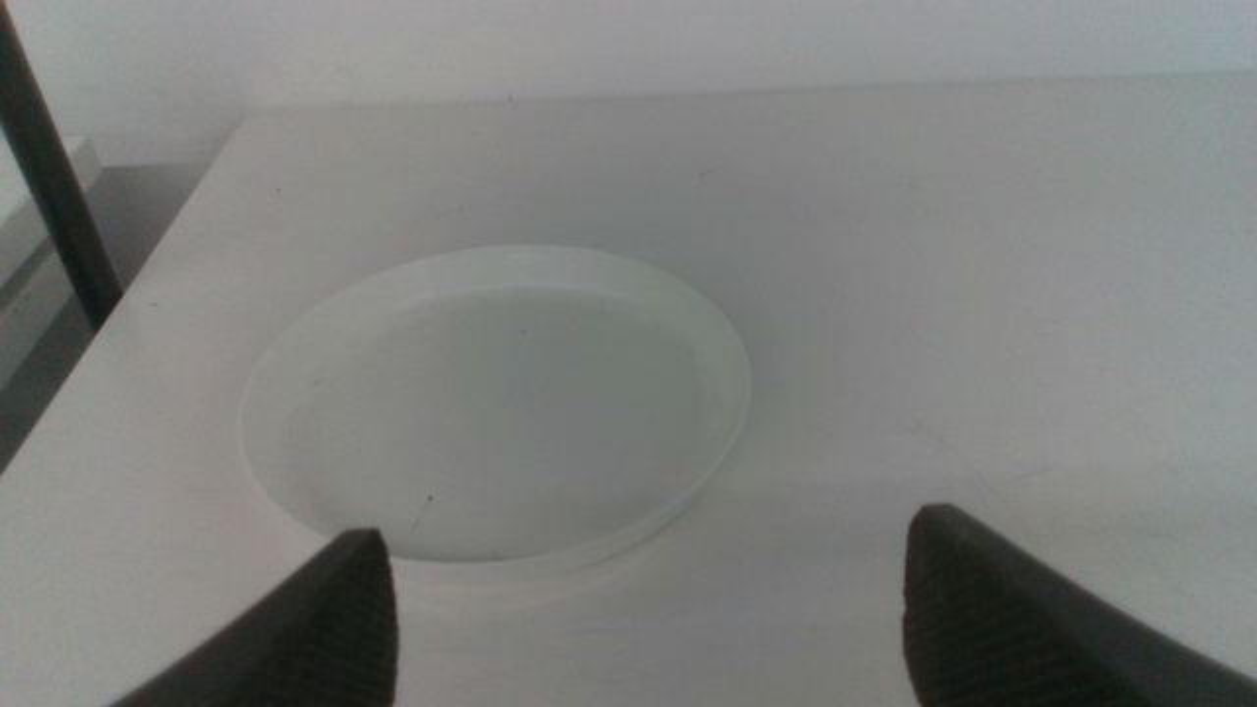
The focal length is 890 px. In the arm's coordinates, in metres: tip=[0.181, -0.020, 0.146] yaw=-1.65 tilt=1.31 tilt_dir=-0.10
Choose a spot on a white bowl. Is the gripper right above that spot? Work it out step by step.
White bowl: pixel (501, 401)
Going straight down, the gripper lands: below the picture
Error right in the picture ≈ -0.046 m
Error up in the picture ≈ 0.194 m
Picture right, in the arm's axes = (cos(yaw), sin(yaw)) = (cos(-1.65), sin(-1.65)) = (-0.079, -0.997)
Picture up, in the arm's axes = (-sin(yaw), cos(yaw)) = (0.997, -0.079)
Move = error right × picture right + error up × picture up = -0.046 × (-0.079, -0.997) + 0.194 × (0.997, -0.079) = (0.197, 0.031) m
Target = tip + move = (0.181, -0.020) + (0.197, 0.031) = (0.378, 0.011) m
Length of the move = √(0.197² + 0.031²) = 0.199 m
Lined up (within 0.02 m)? 0.199 ≥ 0.02, so no
